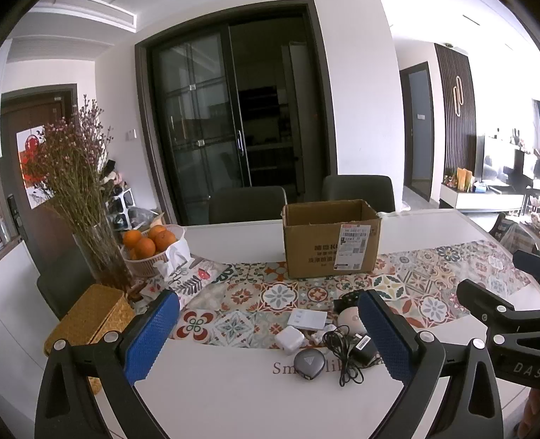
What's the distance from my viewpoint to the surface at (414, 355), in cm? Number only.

5.3

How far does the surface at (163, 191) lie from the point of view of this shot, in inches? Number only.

71.4

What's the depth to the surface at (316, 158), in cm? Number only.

179.0

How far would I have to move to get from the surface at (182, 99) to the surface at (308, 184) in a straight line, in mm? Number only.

1358

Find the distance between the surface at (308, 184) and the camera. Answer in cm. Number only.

189.8

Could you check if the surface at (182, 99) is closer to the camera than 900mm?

no

